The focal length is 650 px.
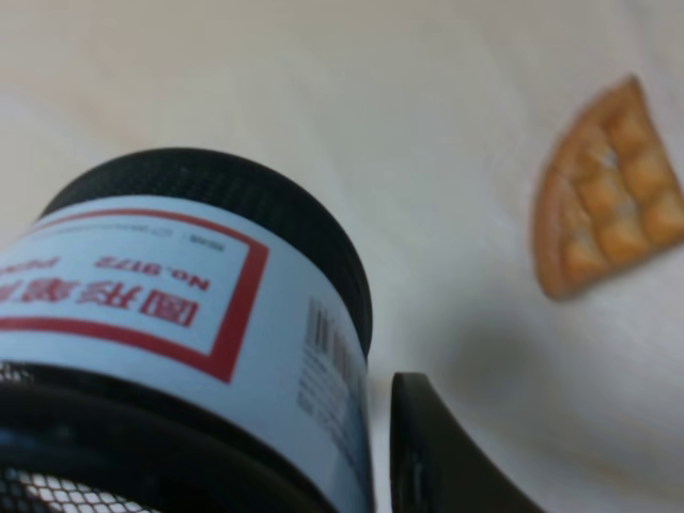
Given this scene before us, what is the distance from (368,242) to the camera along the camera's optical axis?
0.361 meters

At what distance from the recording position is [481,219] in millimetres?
359

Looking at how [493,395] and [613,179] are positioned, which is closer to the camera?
[613,179]

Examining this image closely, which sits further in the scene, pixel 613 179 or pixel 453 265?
pixel 453 265

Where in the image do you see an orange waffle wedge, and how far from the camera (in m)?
(609, 187), 0.322 m

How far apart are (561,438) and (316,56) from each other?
25.2cm

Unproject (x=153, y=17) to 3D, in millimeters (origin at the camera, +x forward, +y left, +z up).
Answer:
(352, 102, 128)

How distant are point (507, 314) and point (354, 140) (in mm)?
129

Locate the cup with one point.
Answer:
[183,290]

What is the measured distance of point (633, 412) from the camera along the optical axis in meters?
0.367

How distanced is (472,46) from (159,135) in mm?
176

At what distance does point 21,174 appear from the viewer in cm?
35.8

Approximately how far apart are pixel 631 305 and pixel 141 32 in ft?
1.000

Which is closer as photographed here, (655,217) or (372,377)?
(655,217)

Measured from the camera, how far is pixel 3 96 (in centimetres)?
35.5

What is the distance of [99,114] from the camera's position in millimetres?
356

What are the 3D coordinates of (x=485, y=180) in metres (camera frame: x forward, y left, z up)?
(0.358, -0.077, 0.042)

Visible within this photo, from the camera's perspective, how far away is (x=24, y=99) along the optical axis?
1.165 feet

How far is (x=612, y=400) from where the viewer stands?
0.367 metres
